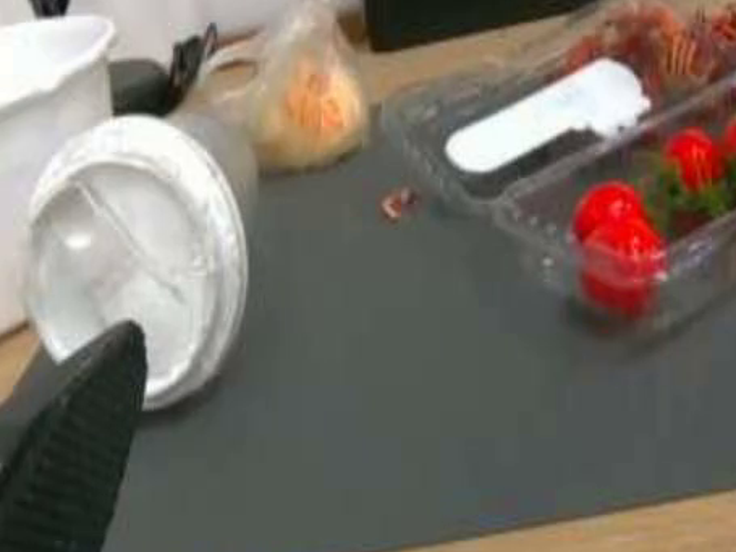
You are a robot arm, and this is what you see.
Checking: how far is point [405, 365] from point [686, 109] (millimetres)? 188
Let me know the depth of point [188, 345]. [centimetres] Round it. 31
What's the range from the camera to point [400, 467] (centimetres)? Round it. 28
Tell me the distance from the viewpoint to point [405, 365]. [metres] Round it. 0.33
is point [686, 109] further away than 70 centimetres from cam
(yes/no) No.
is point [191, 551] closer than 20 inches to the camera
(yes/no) Yes.
